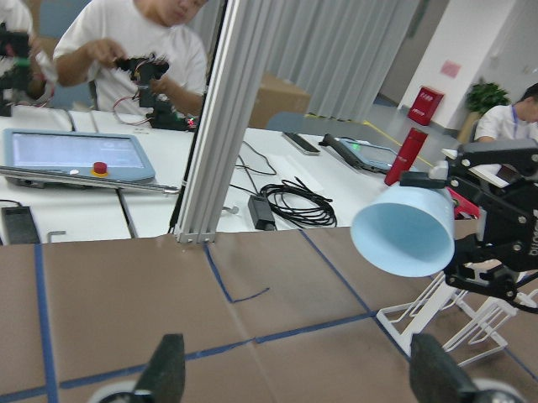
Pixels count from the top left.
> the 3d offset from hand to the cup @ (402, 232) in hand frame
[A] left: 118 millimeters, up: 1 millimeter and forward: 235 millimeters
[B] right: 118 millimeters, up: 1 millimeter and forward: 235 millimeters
B
